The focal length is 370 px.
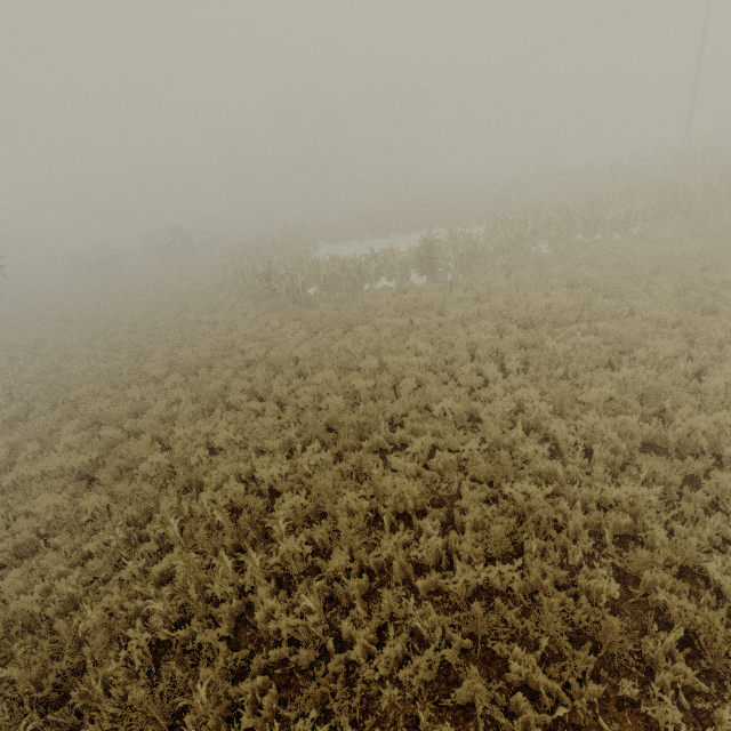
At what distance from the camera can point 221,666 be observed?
4402mm

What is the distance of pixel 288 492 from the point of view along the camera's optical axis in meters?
6.34

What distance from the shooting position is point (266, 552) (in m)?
5.64

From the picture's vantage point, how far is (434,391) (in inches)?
301

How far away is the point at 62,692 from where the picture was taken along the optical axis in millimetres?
4559

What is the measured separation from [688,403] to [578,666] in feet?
15.6

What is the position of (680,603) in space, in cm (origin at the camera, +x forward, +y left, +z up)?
(377, -325, -246)

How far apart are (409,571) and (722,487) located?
424cm

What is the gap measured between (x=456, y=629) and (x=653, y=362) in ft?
21.1

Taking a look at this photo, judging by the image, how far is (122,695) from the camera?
4.29m

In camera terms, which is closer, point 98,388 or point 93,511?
point 93,511

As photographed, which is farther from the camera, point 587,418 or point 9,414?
point 9,414

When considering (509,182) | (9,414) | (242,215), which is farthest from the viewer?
(242,215)

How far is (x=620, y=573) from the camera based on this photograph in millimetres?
4527

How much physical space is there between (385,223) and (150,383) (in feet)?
69.5

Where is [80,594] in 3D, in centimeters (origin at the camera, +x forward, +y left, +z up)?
(565, 440, -354)

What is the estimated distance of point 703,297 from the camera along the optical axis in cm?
920

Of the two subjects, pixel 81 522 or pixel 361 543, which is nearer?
pixel 361 543

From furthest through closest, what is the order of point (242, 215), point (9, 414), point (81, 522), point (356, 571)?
point (242, 215), point (9, 414), point (81, 522), point (356, 571)

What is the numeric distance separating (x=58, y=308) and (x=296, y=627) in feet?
110

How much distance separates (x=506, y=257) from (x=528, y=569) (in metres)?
14.1
